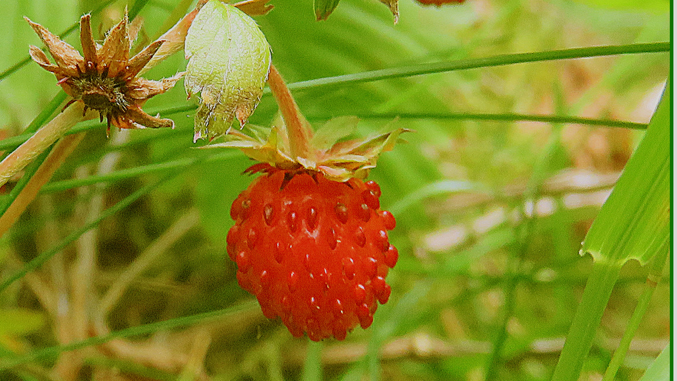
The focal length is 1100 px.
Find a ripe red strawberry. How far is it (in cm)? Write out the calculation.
Pixel: (312, 249)
Edge pixels: (249, 170), (371, 320)
Size in pixels = √((371 − 249)² + (320 − 170)²) = 193 px
True size ≈ 1.5 cm
Depth = focal length × true size / size in pixels = 1100 × 1.5 / 193 = 8.5 cm
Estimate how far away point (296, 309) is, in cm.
8.6
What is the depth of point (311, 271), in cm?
8.5
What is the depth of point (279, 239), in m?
0.086
